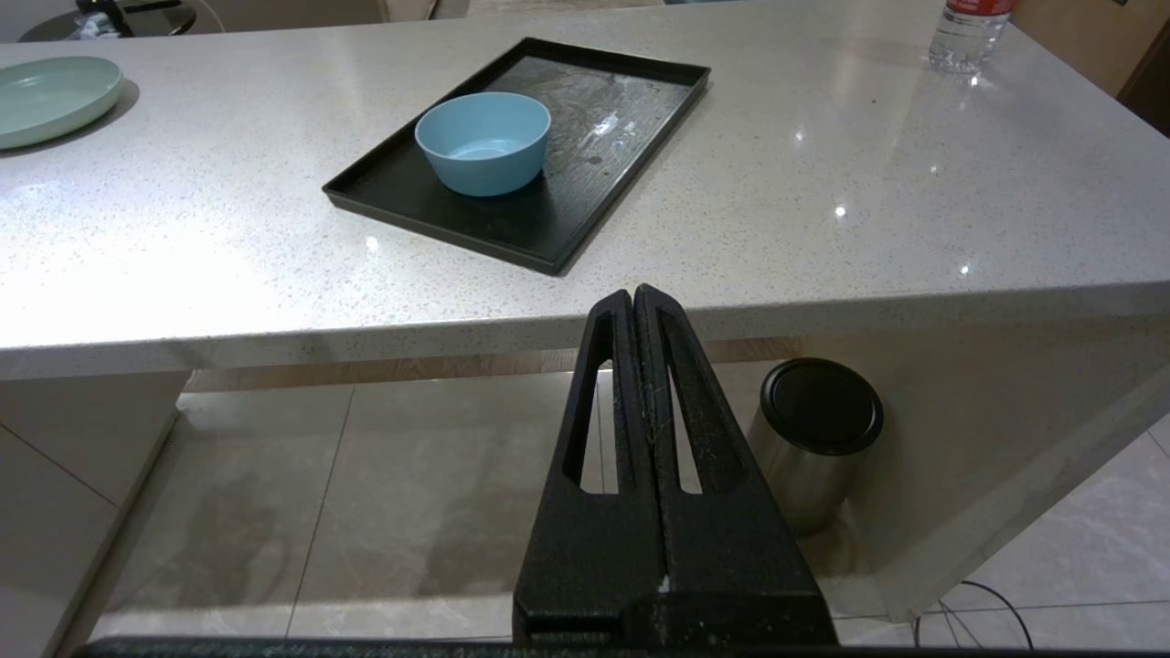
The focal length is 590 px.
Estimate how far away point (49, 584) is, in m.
1.009
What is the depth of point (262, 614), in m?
1.101
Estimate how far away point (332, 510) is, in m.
1.241
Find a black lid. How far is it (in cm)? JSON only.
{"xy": [818, 400], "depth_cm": 101.9}
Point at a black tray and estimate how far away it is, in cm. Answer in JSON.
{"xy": [619, 97], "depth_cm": 64.5}
